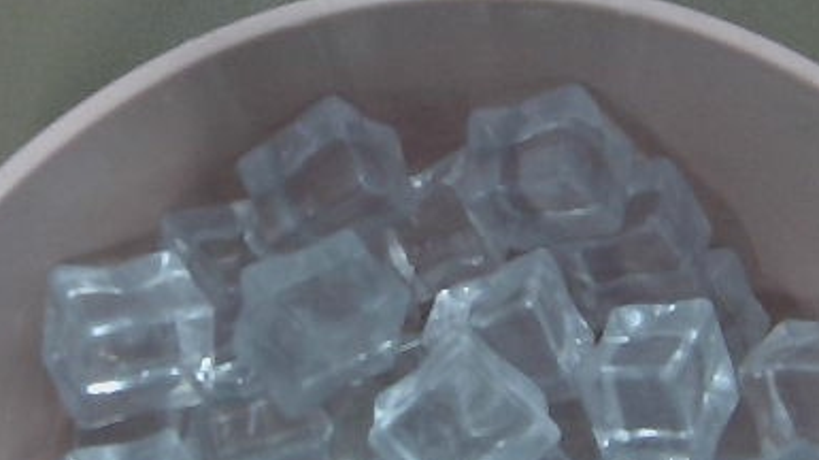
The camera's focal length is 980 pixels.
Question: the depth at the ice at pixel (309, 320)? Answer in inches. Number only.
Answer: 6.8

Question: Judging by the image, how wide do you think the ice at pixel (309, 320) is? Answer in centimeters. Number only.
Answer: 3.2

